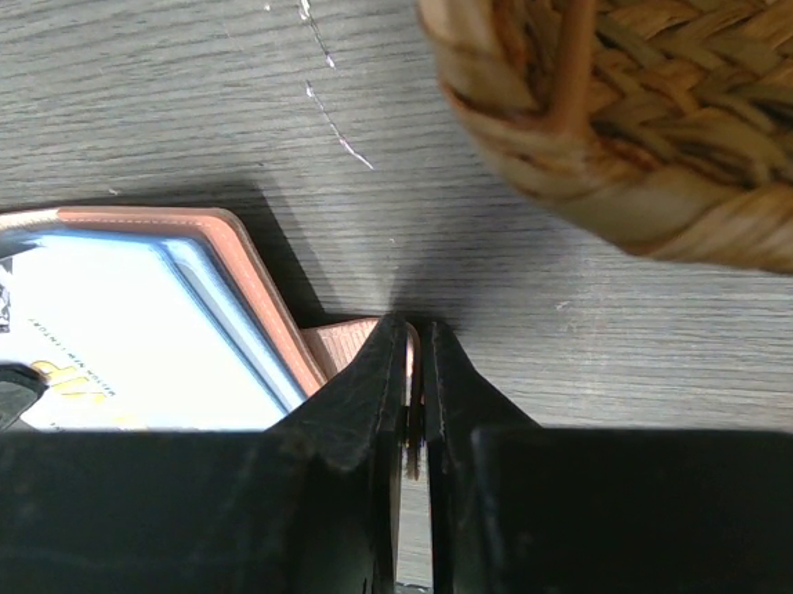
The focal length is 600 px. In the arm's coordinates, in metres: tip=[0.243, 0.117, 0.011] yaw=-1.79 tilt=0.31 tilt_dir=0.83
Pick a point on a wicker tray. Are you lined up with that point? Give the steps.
Wicker tray: pixel (731, 89)
Spot straight below the gripper: (417, 326)
Offset right in the image ≈ 0.044 m
Offset up in the image ≈ 0.087 m
Image right, in the arm's axes = (cos(yaw), sin(yaw)) = (cos(-1.79), sin(-1.79)) = (-0.217, -0.976)
Image up, in the arm's axes = (-sin(yaw), cos(yaw)) = (0.976, -0.217)
Move = offset right · image right + offset up · image up = 0.044 · (-0.217, -0.976) + 0.087 · (0.976, -0.217) = (0.075, -0.062) m
Goal = tip + move = (0.243, 0.117) + (0.075, -0.062) = (0.318, 0.055) m
Distance to move = √(0.075² + (-0.062)²) = 0.097 m
Lined up (within 0.02 m)? 0.097 ≥ 0.02, so no
